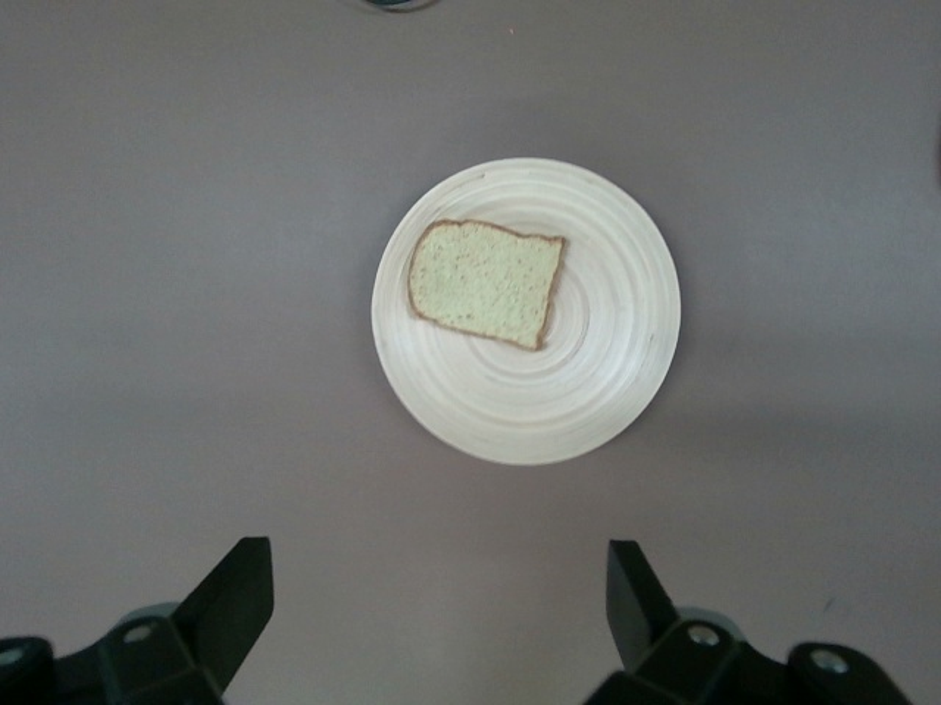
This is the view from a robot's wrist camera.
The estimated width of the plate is 31 cm.
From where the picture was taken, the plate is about 60 cm away.
